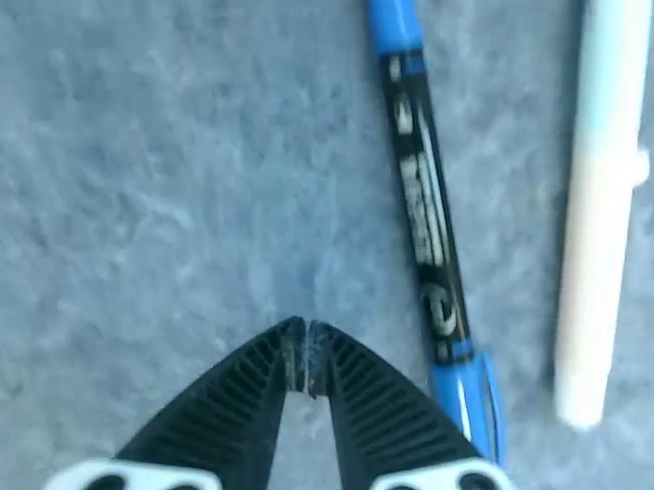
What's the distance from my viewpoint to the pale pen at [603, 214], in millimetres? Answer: 103 millimetres.
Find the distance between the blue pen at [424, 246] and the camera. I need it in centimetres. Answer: 10.9 centimetres.
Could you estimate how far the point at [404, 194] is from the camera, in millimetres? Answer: 108 millimetres.
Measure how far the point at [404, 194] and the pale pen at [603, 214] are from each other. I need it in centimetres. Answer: 4.4 centimetres.
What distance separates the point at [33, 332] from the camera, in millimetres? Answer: 123 millimetres.
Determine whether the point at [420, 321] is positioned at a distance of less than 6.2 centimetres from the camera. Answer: No.
